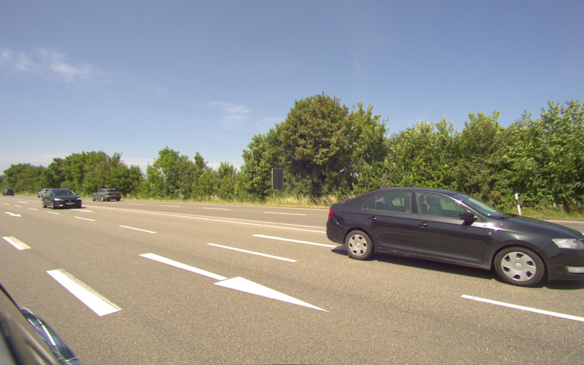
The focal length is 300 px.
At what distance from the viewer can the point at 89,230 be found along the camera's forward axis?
11.1 metres

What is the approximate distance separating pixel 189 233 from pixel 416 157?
16830mm

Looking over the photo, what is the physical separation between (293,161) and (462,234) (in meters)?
22.3

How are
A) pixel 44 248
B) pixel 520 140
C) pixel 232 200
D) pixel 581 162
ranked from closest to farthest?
pixel 44 248, pixel 581 162, pixel 520 140, pixel 232 200

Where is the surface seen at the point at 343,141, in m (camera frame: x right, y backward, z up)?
(4.17, -22.57, 2.87)

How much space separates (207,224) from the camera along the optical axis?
1230cm

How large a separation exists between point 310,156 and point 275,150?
6386mm

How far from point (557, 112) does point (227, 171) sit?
3068 cm

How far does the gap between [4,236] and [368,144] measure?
19960 mm

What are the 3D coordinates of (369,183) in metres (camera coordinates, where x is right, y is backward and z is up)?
(5.97, -22.19, -0.17)

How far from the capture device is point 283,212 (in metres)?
17.8

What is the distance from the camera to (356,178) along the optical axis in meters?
23.5

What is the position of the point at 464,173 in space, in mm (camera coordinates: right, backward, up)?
(10352, -17793, 452)

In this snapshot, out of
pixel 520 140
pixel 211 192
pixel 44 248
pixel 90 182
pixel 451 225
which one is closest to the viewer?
pixel 451 225

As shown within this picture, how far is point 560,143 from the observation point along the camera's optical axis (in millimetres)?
15749

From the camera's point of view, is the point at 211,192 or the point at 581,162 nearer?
the point at 581,162

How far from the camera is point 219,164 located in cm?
3770

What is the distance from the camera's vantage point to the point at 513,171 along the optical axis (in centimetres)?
1692

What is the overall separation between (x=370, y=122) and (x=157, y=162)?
30.2 meters

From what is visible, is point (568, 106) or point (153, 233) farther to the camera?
point (568, 106)

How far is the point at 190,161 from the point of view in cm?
4147

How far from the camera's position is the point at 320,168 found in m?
25.1

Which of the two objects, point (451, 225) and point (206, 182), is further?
point (206, 182)
